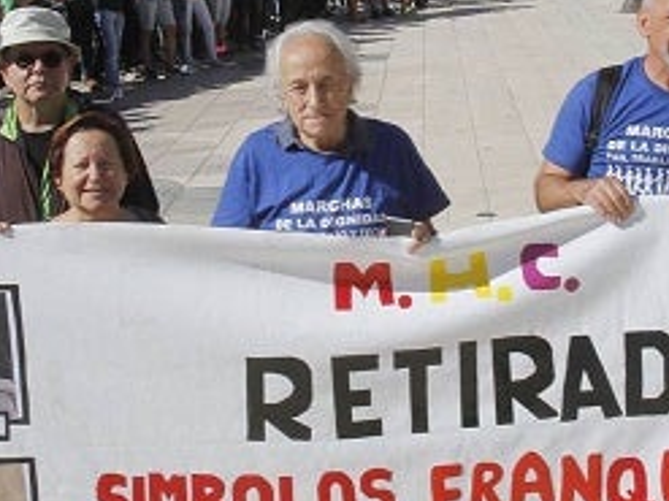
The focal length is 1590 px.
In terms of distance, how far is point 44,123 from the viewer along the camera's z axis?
15.3 feet

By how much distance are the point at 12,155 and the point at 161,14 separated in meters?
13.8

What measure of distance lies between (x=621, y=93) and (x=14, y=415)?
187cm

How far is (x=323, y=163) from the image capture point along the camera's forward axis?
424 cm

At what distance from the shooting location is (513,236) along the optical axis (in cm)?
404

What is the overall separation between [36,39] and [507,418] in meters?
1.73

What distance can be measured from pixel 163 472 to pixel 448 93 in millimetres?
11983

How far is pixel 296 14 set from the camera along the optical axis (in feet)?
74.3

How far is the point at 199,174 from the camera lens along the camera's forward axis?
39.1 feet

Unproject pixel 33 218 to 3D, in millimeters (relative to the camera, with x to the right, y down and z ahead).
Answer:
(-836, -93, 4521)

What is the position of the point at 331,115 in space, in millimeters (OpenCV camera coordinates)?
(-6, -357, 4182)

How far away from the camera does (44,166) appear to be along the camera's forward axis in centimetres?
453

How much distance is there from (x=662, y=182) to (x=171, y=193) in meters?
7.07

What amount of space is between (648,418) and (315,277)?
3.07 ft

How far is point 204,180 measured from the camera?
11.7m

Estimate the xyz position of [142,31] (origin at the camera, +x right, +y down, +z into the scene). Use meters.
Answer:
(-2.13, -2.44, 17.81)

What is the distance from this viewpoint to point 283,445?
408 cm

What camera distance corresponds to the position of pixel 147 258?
404 cm
